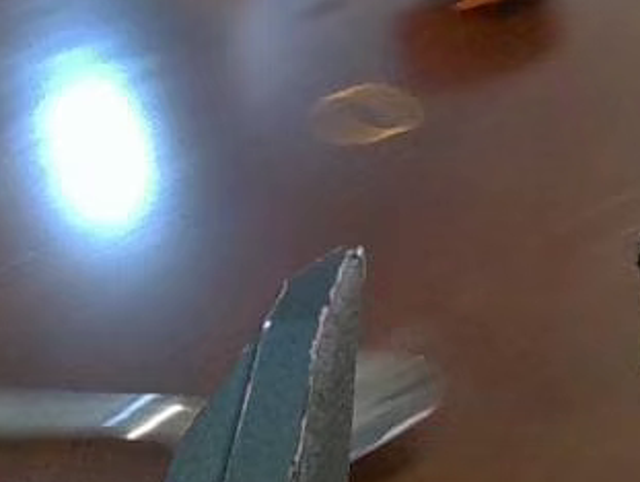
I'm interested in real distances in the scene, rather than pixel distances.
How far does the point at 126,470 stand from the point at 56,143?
195 mm

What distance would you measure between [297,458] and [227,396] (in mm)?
14

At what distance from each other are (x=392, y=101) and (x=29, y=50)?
0.21 m

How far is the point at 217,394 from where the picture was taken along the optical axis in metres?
0.09

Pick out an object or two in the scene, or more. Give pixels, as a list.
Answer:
- spoons (365, 400)

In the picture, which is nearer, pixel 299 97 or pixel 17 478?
pixel 17 478

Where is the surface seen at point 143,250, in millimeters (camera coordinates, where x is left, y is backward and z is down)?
(72, -361, 3)

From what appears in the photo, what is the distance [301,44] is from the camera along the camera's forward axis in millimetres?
497

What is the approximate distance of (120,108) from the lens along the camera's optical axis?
0.44 meters

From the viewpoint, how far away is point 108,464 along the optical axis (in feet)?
0.92

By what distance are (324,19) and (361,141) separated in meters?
0.14

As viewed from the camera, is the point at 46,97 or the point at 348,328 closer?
the point at 348,328

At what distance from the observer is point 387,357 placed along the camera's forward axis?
31.1 cm

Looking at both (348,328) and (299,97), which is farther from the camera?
(299,97)

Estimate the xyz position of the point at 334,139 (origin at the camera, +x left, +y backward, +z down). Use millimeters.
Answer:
(-8, -424, -52)

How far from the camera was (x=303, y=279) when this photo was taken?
97 mm

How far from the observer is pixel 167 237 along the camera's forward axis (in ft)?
1.20

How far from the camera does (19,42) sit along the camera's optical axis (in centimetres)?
49.4
